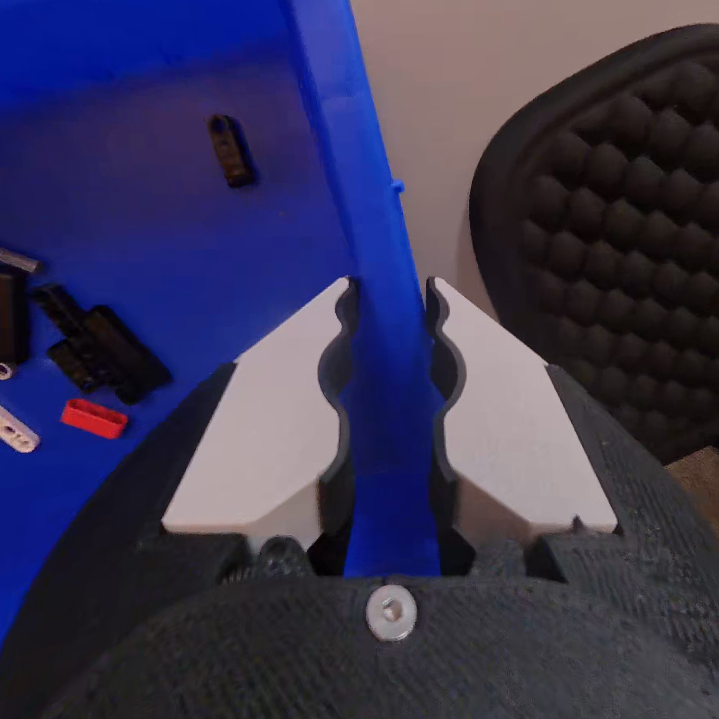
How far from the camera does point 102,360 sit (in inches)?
7.03

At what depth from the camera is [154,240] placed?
6.46 inches

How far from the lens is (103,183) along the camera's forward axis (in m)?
0.155

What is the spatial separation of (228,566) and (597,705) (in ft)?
0.153

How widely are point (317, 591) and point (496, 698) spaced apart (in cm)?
2.2

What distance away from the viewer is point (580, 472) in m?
0.071

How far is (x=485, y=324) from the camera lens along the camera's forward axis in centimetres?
10.6

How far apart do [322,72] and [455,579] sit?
110 mm

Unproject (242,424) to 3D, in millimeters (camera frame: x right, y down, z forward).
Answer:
(-21, 12, 83)

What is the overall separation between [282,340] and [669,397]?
6.98 inches

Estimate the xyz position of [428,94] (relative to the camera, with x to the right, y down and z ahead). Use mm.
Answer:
(26, -97, 145)

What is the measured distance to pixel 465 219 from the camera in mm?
165

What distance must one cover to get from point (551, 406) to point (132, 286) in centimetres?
15.8

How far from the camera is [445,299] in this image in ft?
0.380

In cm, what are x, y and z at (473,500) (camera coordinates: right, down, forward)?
(1.9, 2.2, 7.0)

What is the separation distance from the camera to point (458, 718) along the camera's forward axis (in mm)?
45

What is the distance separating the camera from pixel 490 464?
0.073m
